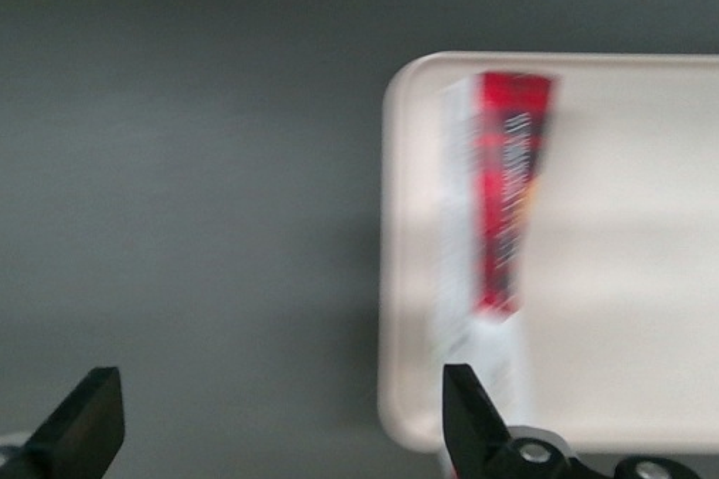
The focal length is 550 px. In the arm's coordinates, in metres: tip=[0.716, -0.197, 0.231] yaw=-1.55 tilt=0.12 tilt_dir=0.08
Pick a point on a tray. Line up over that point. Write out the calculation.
Tray: at (655, 258)
Going straight down, the gripper lands at: (302, 256)
Error right in the image ≈ 0.245 m
Error up in the image ≈ -0.004 m
Image right, in the arm's axes = (cos(yaw), sin(yaw)) = (cos(-1.55), sin(-1.55)) = (0.021, -1.000)
Image up, in the arm's axes = (-sin(yaw), cos(yaw)) = (1.000, 0.021)
Move = error right × image right + error up × image up = 0.245 × (0.021, -1.000) + (-0.004) × (1.000, 0.021) = (0.001, -0.245) m
Goal = tip + move = (0.716, -0.197) + (0.001, -0.245) = (0.717, -0.442) m
Distance to move = √(0.001² + (-0.245)²) = 0.245 m
Lined up already (within 0.02 m)? 0.245 ≥ 0.02, so no
